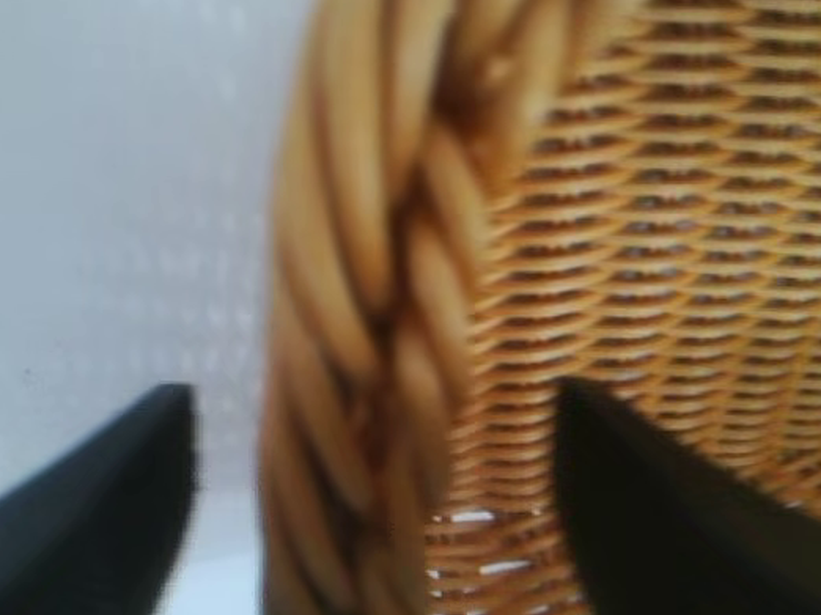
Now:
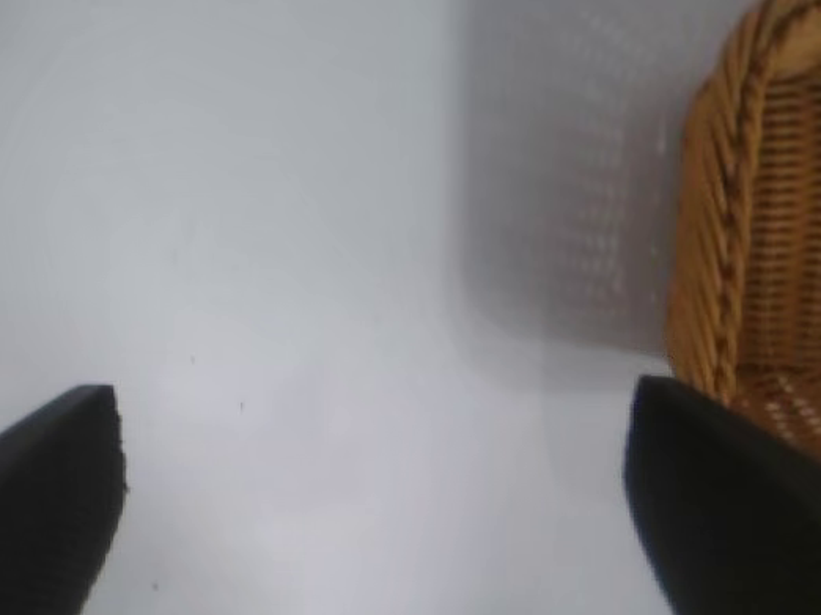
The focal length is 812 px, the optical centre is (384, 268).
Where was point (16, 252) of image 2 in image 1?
out of view
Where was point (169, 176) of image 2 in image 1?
out of view
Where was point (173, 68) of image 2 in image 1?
out of view
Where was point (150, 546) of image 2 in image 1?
out of view
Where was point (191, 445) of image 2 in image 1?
out of view
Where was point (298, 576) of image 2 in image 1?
out of view
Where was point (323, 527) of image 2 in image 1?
out of view
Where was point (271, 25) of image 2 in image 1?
out of view
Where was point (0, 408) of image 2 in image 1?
out of view
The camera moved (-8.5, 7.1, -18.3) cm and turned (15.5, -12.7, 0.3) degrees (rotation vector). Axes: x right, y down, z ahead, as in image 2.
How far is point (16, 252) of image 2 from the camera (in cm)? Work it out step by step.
Match in image 1: out of view, so can't triangulate
Estimated depth ≈ 30.4 cm
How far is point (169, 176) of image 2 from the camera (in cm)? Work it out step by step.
Match in image 1: out of view, so can't triangulate
Estimated depth ≈ 30.3 cm
